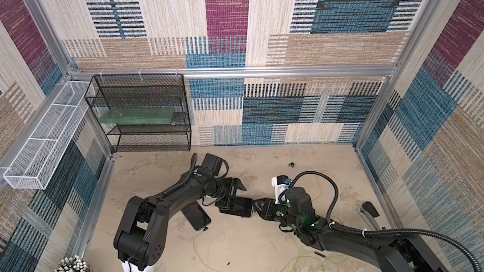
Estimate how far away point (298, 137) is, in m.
1.253
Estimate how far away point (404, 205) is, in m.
0.977
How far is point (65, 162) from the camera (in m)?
0.937
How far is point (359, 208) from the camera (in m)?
1.008
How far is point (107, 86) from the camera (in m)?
0.975
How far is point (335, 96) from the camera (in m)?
1.078
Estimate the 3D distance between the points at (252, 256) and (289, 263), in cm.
12.8
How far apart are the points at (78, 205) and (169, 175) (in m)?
0.370
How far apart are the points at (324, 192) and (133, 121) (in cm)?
80.6
